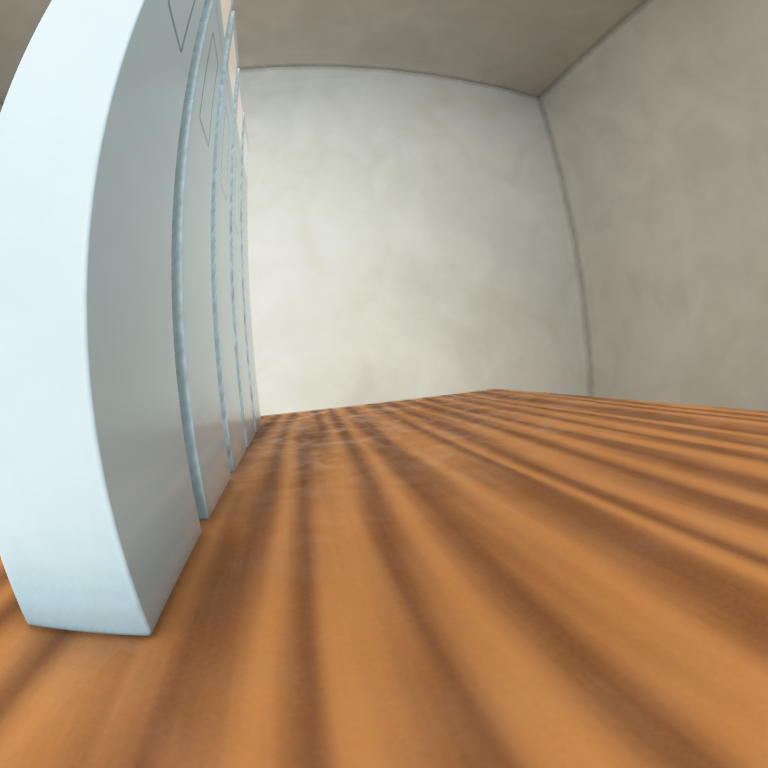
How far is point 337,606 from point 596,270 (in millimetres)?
2936

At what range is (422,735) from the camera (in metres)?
0.064

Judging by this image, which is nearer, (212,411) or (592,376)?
(212,411)

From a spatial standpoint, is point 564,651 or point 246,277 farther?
point 246,277

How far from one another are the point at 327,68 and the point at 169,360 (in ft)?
9.838

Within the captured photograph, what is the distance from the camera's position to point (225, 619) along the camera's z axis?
114 mm

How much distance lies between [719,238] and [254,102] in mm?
2931

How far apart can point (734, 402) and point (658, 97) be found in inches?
72.51

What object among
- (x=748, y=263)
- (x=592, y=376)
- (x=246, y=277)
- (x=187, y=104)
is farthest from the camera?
(x=592, y=376)

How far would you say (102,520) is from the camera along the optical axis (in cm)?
9.4

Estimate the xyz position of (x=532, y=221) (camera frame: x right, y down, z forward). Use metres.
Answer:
(1.076, -1.177, 2.529)

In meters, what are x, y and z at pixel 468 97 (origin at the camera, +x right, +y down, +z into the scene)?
(0.649, -2.201, 2.397)

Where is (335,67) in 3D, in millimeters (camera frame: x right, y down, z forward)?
(-349, -2277, 2156)

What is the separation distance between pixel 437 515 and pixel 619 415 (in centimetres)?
32.6

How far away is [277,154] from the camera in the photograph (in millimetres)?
2103

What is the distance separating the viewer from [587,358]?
8.747ft

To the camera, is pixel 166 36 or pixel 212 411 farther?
pixel 212 411

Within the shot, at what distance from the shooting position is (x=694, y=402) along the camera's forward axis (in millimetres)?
1760

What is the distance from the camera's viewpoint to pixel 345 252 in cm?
222.8

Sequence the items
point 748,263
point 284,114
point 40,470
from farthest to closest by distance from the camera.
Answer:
point 284,114
point 748,263
point 40,470

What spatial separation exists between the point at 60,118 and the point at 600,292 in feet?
9.675

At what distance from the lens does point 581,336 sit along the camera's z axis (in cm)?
264.7

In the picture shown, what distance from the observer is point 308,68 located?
6.929 feet
